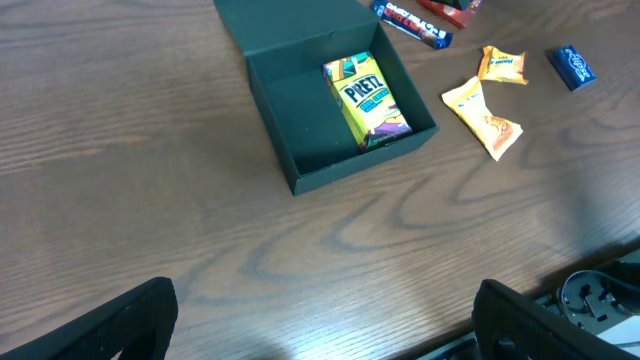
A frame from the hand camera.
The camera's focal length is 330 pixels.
**Question:** Do you need to move left to be aligned with the lid seen at (267, 23)?
**Answer:** Yes.

**Question:** How far does the lid seen at (267, 23) lie from the point of view of this shot? Reply in plain English.
**Answer:** I'd say 45.3 centimeters.

